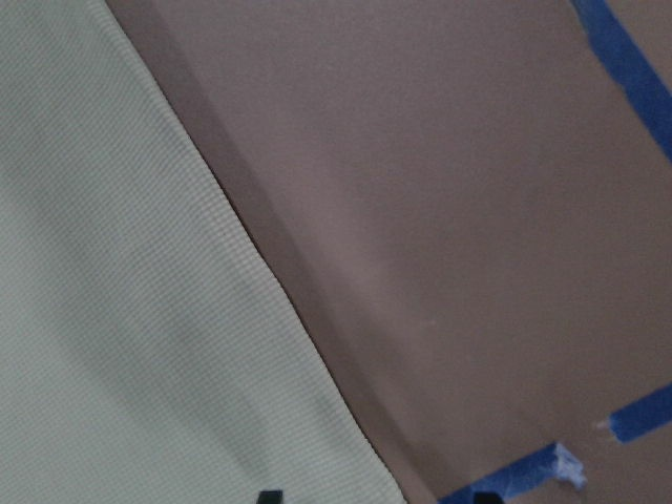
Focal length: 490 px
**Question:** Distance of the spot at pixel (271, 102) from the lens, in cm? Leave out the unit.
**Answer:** 16.1

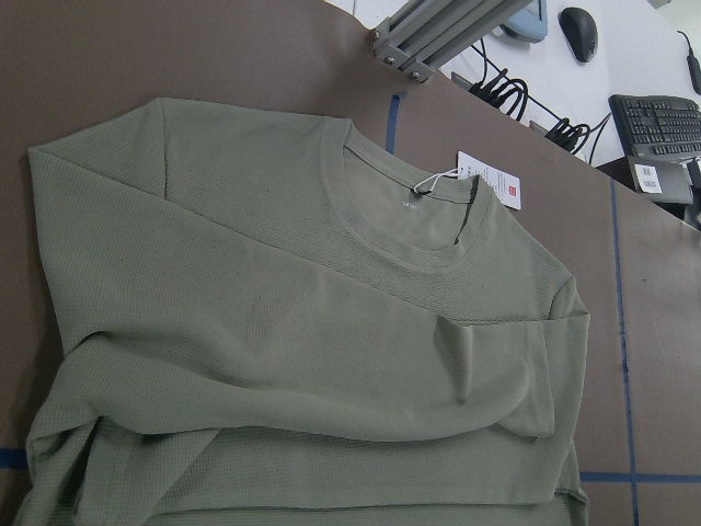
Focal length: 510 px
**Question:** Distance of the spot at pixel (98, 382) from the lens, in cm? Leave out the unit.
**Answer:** 28.6

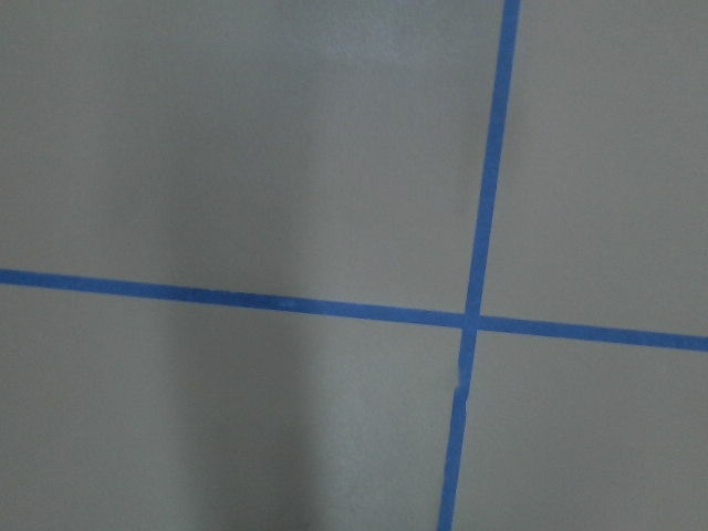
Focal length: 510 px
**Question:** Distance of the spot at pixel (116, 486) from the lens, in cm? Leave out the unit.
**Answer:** 34.5

